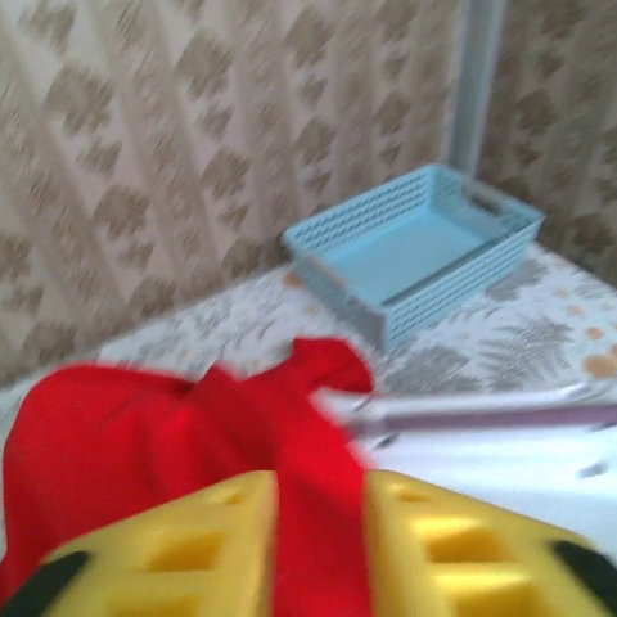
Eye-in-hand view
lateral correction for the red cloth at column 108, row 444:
left
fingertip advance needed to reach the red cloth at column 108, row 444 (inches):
6
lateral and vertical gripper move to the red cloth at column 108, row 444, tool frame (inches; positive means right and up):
[-5, -5]
